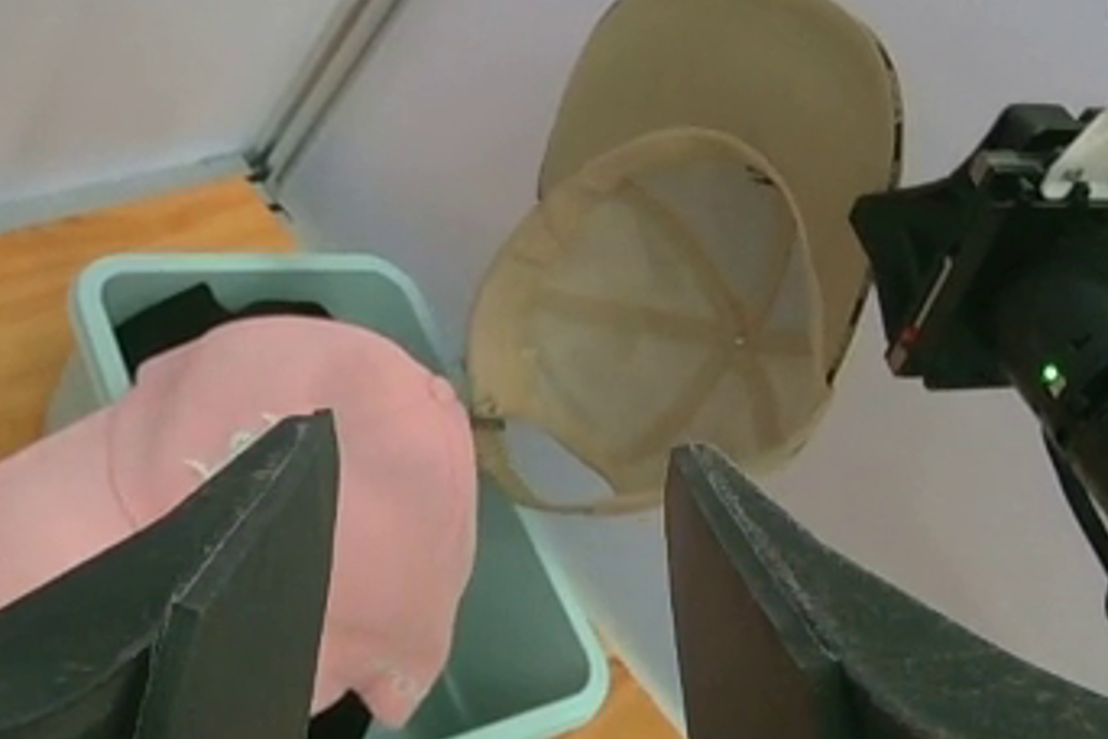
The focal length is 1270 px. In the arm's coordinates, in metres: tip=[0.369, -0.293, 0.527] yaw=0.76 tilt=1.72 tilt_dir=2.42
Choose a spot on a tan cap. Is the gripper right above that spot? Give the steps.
Tan cap: pixel (681, 286)
Spot straight below the gripper: below the image
Error right in the image ~ 0.195 m
Error up in the image ~ 0.337 m
Image right, in the arm's axes = (cos(yaw), sin(yaw)) = (cos(0.76), sin(0.76)) = (0.725, 0.689)
Image up, in the arm's axes = (-sin(yaw), cos(yaw)) = (-0.689, 0.725)
Move = error right * image right + error up * image up = 0.195 * (0.725, 0.689) + 0.337 * (-0.689, 0.725) = (-0.091, 0.379) m
New position = tip + move = (0.369, -0.293) + (-0.091, 0.379) = (0.278, 0.086) m
Distance to move = sqrt((-0.091)**2 + 0.379**2) = 0.390 m
Lined up (within 0.02 m)? 0.390 >= 0.02, so no
